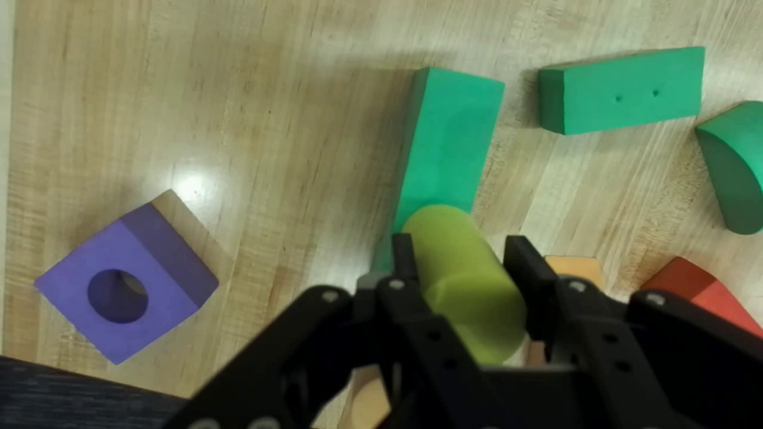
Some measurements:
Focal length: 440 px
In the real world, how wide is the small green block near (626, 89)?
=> 1.5 in
